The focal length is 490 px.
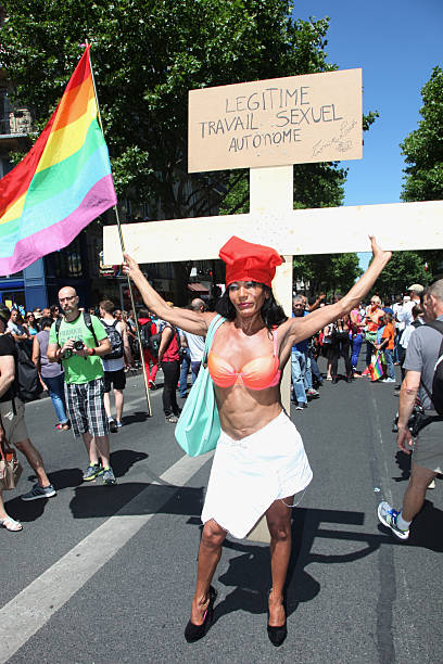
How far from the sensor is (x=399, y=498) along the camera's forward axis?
13.6ft

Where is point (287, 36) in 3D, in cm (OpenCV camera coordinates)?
(240, -1083, 1780)

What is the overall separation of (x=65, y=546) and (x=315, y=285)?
220ft

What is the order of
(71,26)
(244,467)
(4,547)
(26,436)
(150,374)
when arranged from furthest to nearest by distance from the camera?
(71,26), (150,374), (26,436), (4,547), (244,467)

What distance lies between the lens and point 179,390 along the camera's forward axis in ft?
33.3

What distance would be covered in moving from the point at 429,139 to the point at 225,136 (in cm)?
2678

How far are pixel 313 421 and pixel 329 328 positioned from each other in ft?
14.2

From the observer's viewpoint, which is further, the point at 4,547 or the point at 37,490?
the point at 37,490

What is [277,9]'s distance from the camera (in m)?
17.3

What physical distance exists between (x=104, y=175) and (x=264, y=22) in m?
17.3

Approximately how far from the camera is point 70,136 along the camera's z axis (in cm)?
343

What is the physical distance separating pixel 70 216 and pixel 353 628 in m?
2.99

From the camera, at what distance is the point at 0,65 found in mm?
17734

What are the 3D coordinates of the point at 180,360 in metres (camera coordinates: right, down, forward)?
(-0.68, 0.48, 8.16)

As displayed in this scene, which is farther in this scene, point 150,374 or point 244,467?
point 150,374

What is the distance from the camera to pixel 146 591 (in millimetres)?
2809

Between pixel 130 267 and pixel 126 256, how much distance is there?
10cm

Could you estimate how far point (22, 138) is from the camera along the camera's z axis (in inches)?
902

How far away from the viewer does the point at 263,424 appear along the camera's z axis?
241 centimetres

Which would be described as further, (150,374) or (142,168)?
(142,168)

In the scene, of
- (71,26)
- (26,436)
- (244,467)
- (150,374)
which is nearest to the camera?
(244,467)

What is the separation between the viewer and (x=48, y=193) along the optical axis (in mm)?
3451

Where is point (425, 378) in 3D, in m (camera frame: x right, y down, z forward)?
(1.34, 0.30, 3.21)
